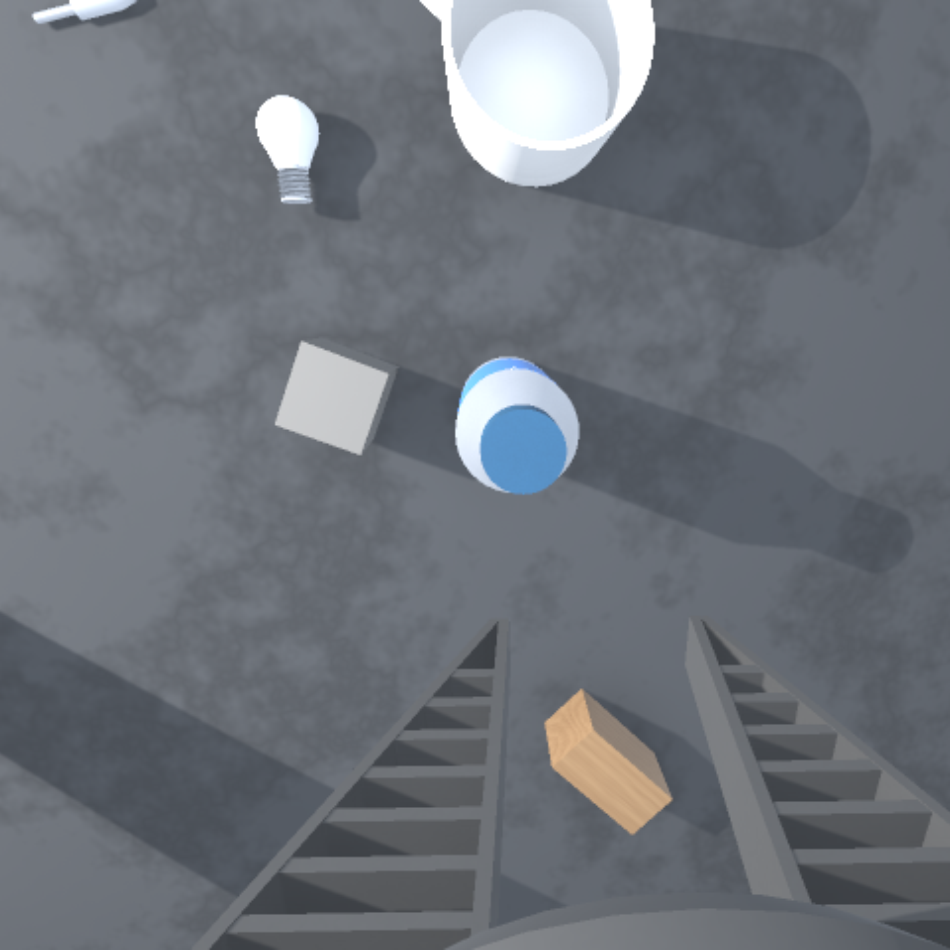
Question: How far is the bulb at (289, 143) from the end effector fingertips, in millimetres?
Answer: 274 millimetres

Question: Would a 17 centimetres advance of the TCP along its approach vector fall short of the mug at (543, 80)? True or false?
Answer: true

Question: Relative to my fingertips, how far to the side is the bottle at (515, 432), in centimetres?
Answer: left by 1.8 centimetres

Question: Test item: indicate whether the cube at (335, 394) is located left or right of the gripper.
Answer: left

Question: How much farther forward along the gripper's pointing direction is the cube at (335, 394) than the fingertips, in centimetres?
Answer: 19.8 centimetres

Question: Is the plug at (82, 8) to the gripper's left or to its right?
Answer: left

